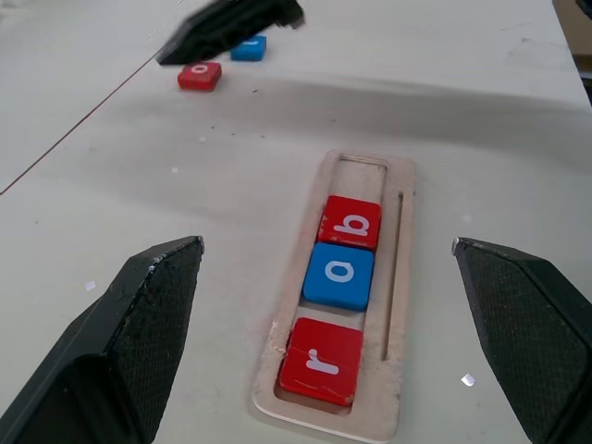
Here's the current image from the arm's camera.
1. What's the distance from my viewpoint to the surface at x=337, y=243?
A) 19.5 centimetres B) 9.4 centimetres
A)
2. What's the distance from my viewpoint to the wooden tray at x=394, y=304?
A) 4.5 centimetres B) 17.3 centimetres C) 8.8 centimetres D) 34.0 centimetres
B)
3. What's the distance from my viewpoint to the surface at x=79, y=112?
A) 12.9 centimetres B) 27.3 centimetres
B)
4. What's the distance from my viewpoint to the surface at x=415, y=232?
A) 13.5 centimetres B) 20.4 centimetres C) 8.9 centimetres D) 31.0 centimetres
B)
5. What's the distance from my viewpoint to the surface at x=387, y=421?
A) 27.0 centimetres B) 14.1 centimetres
B)
6. What's the distance from my viewpoint to the surface at x=397, y=191?
A) 22.2 centimetres B) 40.1 centimetres C) 6.7 centimetres D) 12.2 centimetres
A)
7. please estimate depth for the surface at x=120, y=179
A) 14.8 centimetres B) 22.8 centimetres
B)
